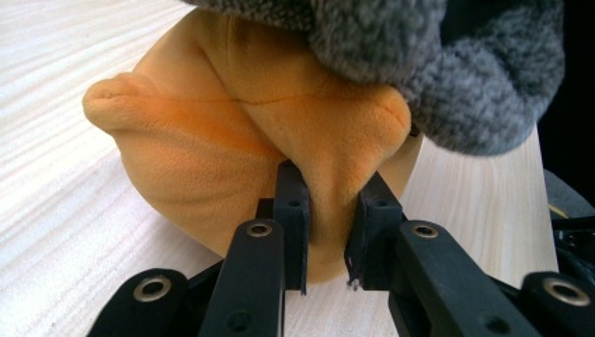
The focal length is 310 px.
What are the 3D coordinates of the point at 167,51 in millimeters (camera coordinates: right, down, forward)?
(-42, -38, 99)

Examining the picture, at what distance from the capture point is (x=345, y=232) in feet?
0.302

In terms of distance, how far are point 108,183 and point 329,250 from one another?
13.2cm

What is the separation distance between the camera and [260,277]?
57mm

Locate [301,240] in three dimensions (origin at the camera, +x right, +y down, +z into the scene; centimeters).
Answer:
(0.1, 1.9, 7.9)

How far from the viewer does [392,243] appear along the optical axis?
7.7 centimetres

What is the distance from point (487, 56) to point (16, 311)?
0.598ft

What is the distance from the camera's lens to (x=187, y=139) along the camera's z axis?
9.4 centimetres

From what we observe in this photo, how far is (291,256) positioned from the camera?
3.14 inches

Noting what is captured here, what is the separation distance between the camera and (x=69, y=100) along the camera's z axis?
193 mm

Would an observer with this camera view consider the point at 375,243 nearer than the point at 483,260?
Yes

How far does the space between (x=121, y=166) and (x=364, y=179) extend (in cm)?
14.7

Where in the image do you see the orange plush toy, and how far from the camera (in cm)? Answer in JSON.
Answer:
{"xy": [225, 134], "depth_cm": 9.7}

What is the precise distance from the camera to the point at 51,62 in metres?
0.210

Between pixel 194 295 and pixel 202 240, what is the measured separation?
0.056 m

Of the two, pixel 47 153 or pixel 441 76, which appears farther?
pixel 47 153

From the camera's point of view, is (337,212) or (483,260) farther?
(483,260)

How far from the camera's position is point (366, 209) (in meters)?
0.078
